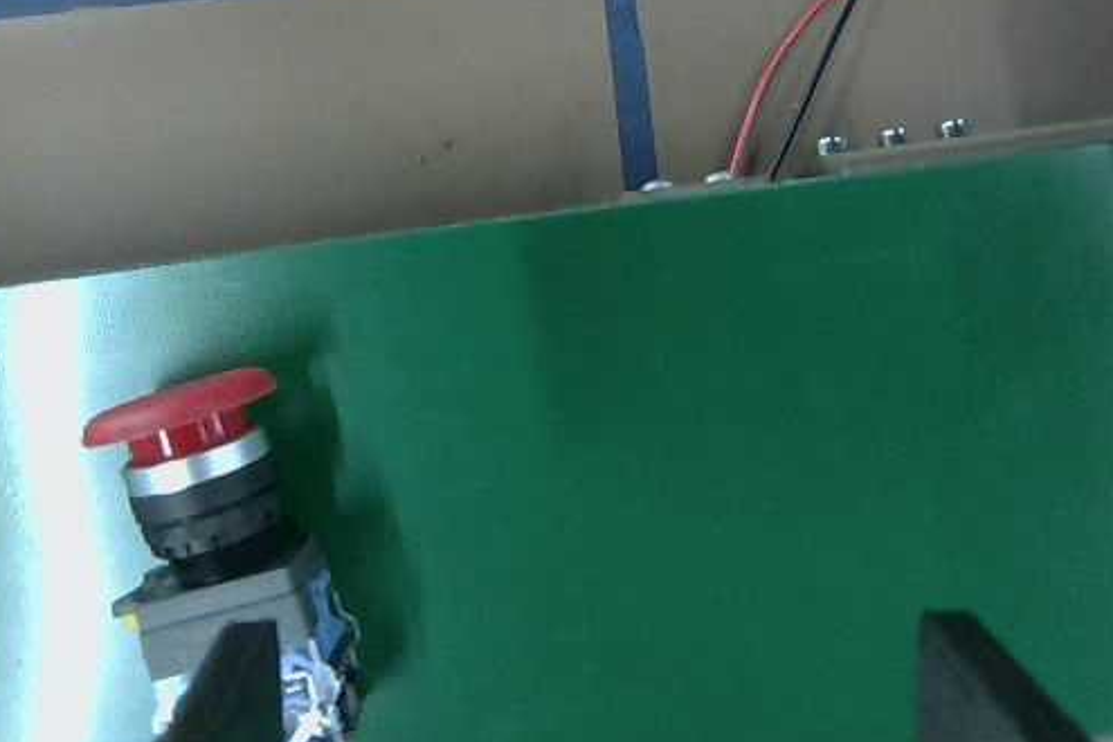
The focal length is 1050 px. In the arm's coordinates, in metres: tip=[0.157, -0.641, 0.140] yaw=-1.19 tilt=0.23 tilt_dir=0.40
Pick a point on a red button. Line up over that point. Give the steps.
Red button: pixel (187, 419)
Going straight down, the gripper lands at: (572, 562)
Offset right in the image ≈ -0.079 m
Offset up in the image ≈ 0.034 m
Image right, in the arm's axes = (cos(yaw), sin(yaw)) = (cos(-1.19), sin(-1.19)) = (0.372, -0.928)
Image up, in the arm's axes = (-sin(yaw), cos(yaw)) = (0.928, 0.372)
Move = offset right · image right + offset up · image up = -0.079 · (0.372, -0.928) + 0.034 · (0.928, 0.372) = (0.002, 0.086) m
New position = tip + move = (0.157, -0.641) + (0.002, 0.086) = (0.159, -0.555) m
Distance to move = √(0.002² + 0.086²) = 0.086 m
Already lined up (within 0.02 m)? 0.086 ≥ 0.02, so no
